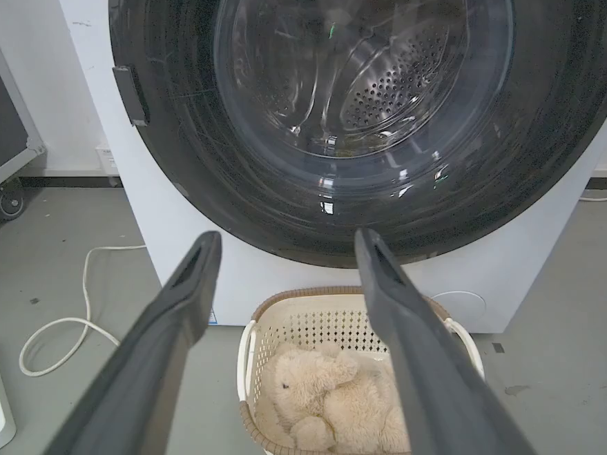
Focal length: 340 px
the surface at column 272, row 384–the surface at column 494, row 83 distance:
18.3 inches.
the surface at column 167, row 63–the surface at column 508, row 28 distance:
13.8 inches.
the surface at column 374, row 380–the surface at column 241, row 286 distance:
9.8 inches.
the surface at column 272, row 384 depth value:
18.7 inches.
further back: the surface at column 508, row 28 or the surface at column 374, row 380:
The surface at column 374, row 380.
